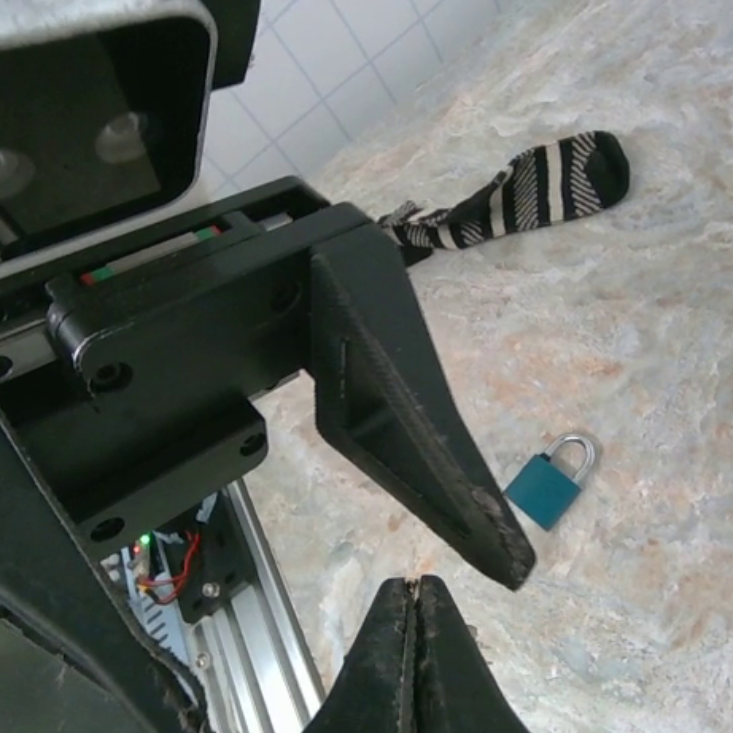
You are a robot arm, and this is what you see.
Input: width of the blue padlock? Report lengths in inches.
Output: 1.4 in.
Input: Tell me which of the blue padlock and the striped black-and-white sock sits nearer to the lens.
Output: The blue padlock.
Input: Compute the real length of the blue padlock. Report lengths in inches.
Output: 2.5 in.
Input: Tell me the distance between the striped black-and-white sock at x=562, y=182 and the blue padlock at x=541, y=492. Report lengths in inches.
Output: 10.1 in.
